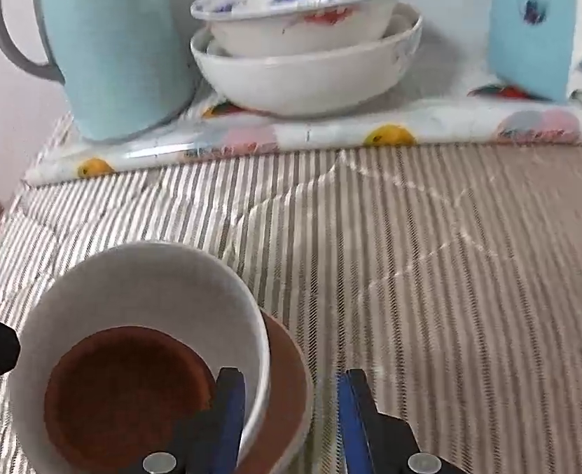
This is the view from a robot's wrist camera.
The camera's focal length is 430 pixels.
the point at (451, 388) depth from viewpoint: 20.2 centimetres
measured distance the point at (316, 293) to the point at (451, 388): 9.5 centimetres
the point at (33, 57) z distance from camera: 43.6 centimetres
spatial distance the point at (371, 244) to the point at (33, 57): 47.0 centimetres
